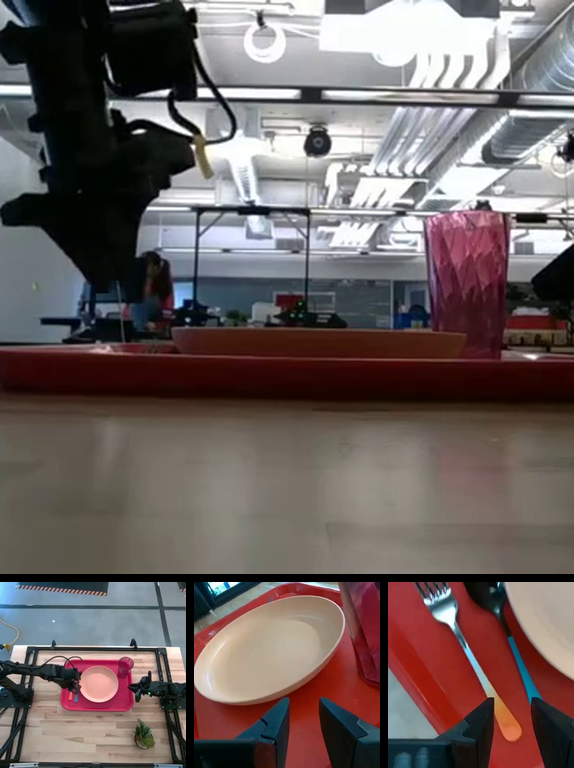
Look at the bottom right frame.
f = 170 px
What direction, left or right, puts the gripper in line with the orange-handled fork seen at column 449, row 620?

Left

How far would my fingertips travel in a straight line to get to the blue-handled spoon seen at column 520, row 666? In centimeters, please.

Around 7.2 cm

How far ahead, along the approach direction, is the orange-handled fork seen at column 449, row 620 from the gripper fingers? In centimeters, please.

Around 6.6 cm

